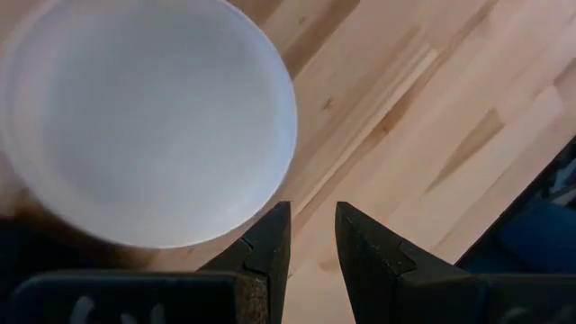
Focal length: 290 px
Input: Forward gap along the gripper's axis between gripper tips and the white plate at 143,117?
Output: 11.3 centimeters.
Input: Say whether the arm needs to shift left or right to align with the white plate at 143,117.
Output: Left.
